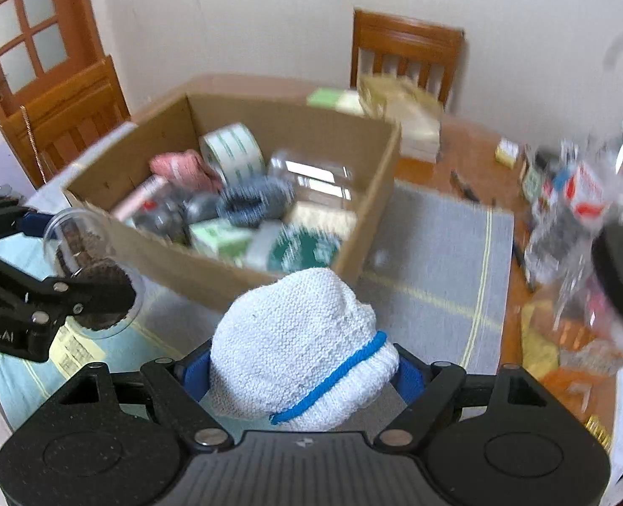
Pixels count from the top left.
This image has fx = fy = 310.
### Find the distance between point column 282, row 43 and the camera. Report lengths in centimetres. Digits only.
108.9

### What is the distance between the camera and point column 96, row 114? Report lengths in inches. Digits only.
27.3

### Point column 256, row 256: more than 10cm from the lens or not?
yep

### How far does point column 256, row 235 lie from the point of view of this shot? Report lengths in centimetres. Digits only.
27.7

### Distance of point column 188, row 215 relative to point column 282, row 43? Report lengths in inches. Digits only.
45.6

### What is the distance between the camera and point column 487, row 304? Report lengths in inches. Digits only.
10.8

